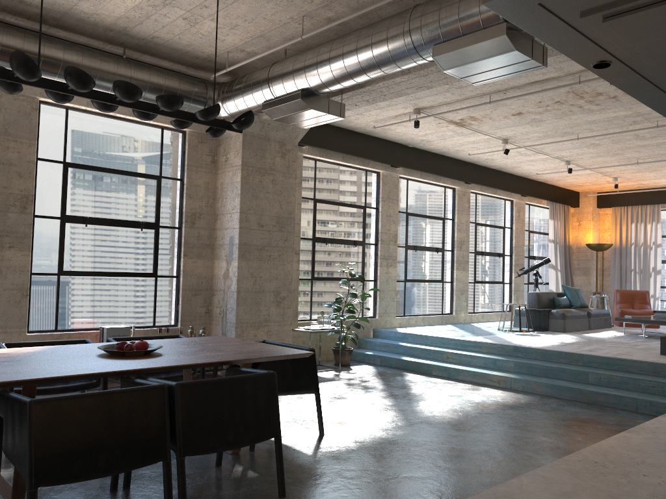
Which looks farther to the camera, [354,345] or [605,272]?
[605,272]

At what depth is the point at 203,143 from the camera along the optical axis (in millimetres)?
7589

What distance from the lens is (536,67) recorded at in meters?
4.58

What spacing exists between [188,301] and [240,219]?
1.26 metres

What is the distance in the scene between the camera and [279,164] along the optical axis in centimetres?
773

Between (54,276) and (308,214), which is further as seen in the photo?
(308,214)

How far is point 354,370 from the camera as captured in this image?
8214 millimetres

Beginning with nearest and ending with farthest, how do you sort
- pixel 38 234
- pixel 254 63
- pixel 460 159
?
pixel 38 234, pixel 254 63, pixel 460 159

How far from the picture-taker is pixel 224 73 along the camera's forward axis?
713 centimetres

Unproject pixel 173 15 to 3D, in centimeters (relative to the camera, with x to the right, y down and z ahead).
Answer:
(-154, -225, 555)

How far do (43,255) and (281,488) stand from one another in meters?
4.24

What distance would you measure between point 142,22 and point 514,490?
5.80 metres

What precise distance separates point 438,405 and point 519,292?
772 cm

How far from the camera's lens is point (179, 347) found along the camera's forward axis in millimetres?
4421

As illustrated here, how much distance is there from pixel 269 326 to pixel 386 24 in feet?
13.7

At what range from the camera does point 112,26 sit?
5842 mm

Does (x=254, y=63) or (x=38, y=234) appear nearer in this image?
(x=38, y=234)

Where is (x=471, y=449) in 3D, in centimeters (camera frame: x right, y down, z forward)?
(110, 159, 458)

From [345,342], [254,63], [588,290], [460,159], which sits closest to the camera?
[254,63]

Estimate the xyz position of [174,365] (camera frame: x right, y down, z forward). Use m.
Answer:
(-0.99, 0.73, 3.61)

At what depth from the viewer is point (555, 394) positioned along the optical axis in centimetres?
669

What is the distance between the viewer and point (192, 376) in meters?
5.17

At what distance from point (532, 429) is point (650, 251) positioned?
10.4 m
